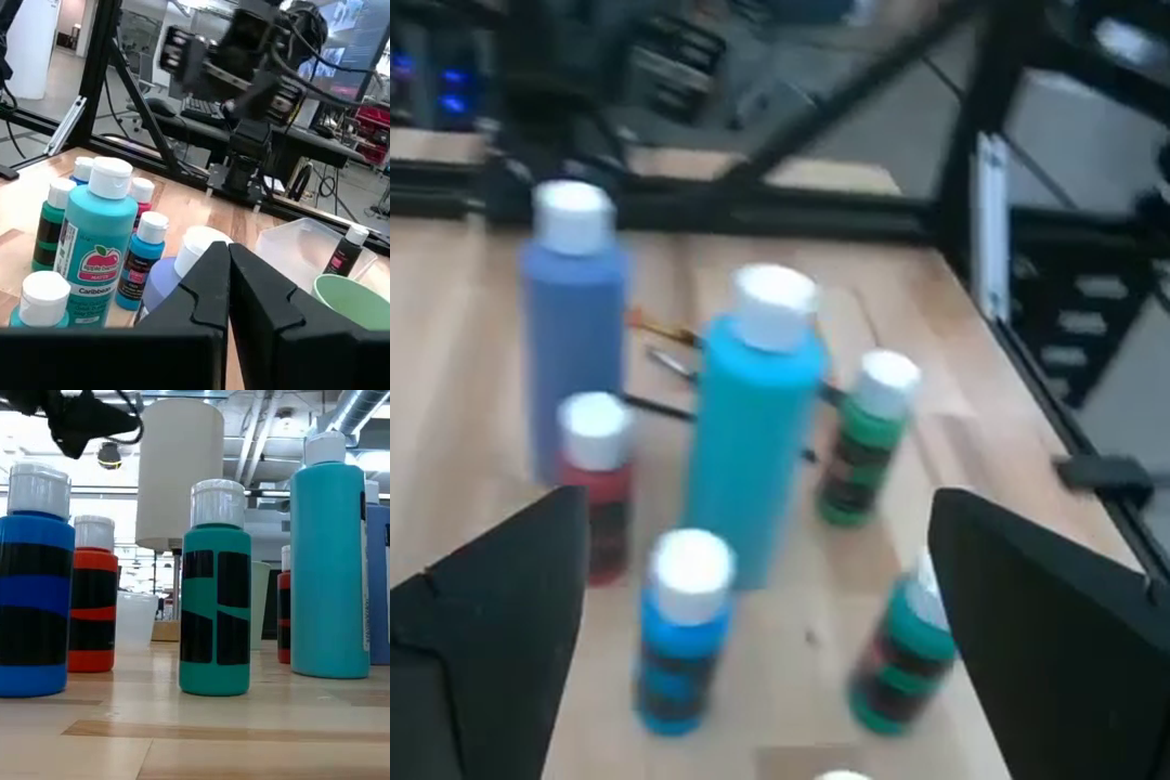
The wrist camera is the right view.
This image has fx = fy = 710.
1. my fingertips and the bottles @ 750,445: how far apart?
17.0 cm
